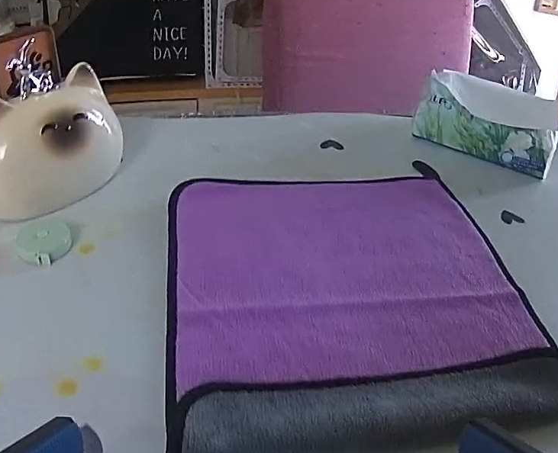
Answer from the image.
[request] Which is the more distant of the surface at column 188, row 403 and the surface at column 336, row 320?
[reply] Looks like the surface at column 336, row 320.
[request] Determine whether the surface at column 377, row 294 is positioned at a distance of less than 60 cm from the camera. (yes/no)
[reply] Yes
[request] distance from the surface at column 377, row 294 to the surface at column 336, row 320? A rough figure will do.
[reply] 5 cm or so.
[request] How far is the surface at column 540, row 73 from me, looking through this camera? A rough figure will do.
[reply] About 226 cm.
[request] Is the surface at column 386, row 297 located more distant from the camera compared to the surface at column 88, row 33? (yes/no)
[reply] No
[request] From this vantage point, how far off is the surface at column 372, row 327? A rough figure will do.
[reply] About 41 cm from the camera.
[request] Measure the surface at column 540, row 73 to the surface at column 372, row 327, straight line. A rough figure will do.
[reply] Estimated: 228 cm.
